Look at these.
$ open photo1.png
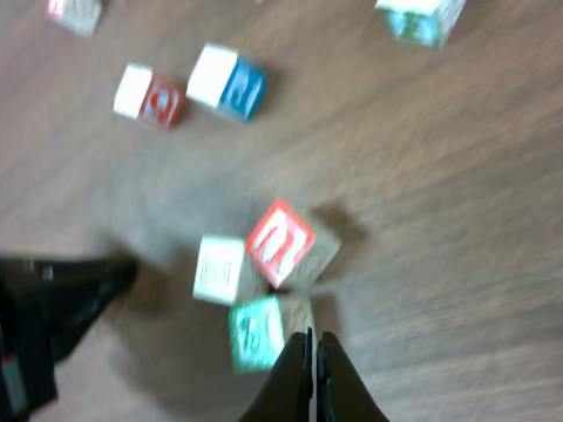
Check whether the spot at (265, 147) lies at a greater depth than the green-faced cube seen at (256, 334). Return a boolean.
True
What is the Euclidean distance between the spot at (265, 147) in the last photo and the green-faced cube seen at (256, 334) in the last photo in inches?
4.4 inches.
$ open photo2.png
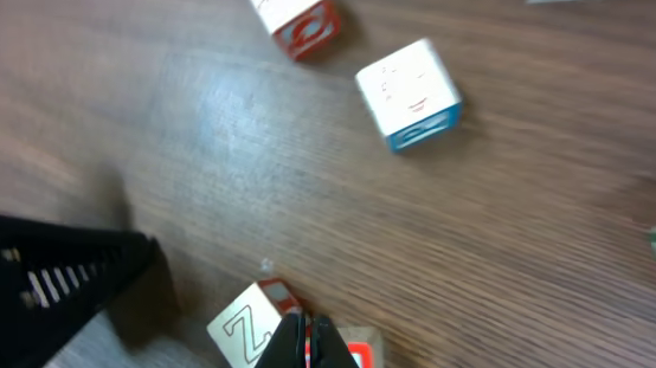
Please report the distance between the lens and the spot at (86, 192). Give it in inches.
8.6 inches.
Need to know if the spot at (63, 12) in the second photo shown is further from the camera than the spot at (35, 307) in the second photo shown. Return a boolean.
True
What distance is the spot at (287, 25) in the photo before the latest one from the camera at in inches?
9.5 inches.
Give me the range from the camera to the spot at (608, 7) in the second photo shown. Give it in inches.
6.5 inches.
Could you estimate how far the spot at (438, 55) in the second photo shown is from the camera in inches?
7.0 inches.
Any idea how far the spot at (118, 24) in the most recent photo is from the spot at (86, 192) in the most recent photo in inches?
4.1 inches.
